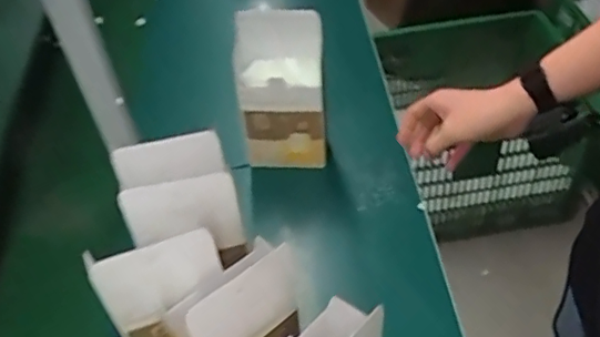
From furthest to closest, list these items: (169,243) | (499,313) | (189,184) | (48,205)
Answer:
(499,313), (48,205), (189,184), (169,243)

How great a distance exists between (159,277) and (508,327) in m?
1.208

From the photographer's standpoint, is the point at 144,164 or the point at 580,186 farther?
the point at 580,186

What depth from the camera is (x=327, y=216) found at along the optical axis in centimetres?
91.3

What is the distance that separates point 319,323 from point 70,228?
45.6 centimetres

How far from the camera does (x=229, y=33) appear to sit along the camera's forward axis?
1.807 metres

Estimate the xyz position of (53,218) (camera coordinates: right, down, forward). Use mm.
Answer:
(-341, 70, 869)

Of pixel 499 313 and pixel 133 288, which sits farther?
pixel 499 313

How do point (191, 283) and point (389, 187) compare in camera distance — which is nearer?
point (191, 283)

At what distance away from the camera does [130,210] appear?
634 millimetres

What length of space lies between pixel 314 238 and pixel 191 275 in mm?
291

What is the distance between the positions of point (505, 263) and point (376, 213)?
2.914 ft

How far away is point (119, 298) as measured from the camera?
622mm

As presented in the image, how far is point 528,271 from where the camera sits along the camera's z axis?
5.417 ft

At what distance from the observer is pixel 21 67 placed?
3.954ft

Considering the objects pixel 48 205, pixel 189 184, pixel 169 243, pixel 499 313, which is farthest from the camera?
pixel 499 313

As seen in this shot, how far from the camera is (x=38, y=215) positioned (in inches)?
33.60

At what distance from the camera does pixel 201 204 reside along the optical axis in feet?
2.183

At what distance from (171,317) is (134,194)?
0.130 meters

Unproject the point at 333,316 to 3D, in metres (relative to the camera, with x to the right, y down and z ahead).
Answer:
(0.032, 0.140, 0.588)

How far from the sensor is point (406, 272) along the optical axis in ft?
2.911

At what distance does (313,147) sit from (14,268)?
0.441 metres

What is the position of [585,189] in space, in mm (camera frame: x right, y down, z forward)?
(760, 55, 1643)
